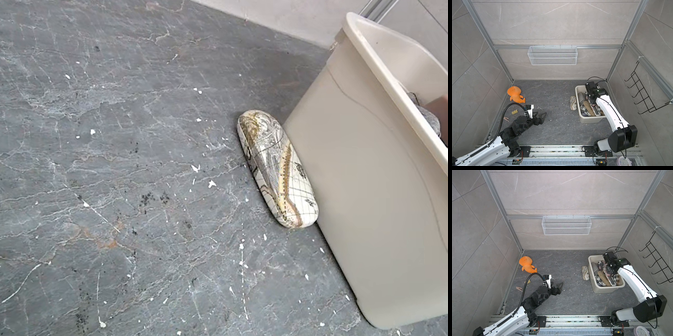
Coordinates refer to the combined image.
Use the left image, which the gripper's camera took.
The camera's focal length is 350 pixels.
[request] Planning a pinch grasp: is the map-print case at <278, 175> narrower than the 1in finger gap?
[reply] No.
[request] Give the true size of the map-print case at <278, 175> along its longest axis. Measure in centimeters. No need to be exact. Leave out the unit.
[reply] 15
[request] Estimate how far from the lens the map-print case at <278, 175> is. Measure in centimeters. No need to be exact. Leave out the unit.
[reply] 41
